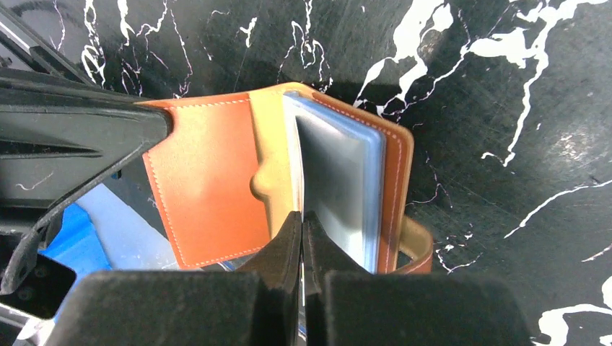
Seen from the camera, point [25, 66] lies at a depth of 0.31 m.
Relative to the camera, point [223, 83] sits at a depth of 0.19 m.
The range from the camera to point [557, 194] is 0.12 m.
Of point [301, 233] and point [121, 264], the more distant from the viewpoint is point [121, 264].
